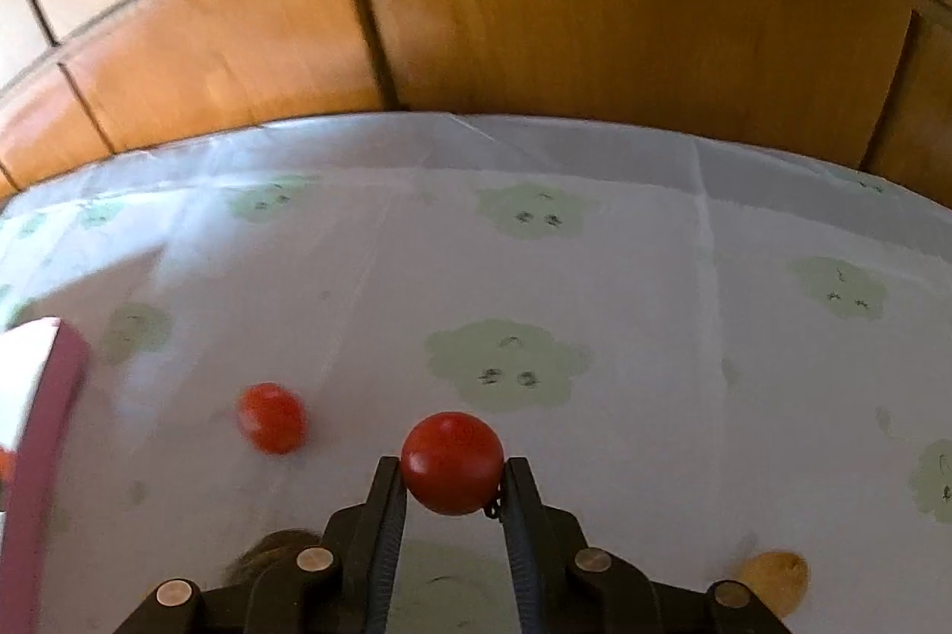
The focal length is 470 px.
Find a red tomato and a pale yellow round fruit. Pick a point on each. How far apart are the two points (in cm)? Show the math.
Red tomato: at (451, 462), depth ≈ 10.7 cm
Pale yellow round fruit: at (776, 575), depth ≈ 11.2 cm
Offset in the image plane ≈ 11.6 cm
Depth offset = 11.2 − 10.7 = 0.5 cm
Straight-line distance = √(offset in the image plane² + depth offset²) = √(11.6² + 0.5²) = 11.6 cm
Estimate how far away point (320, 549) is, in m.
0.079
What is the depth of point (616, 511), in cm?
15.2
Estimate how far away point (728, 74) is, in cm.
22.8
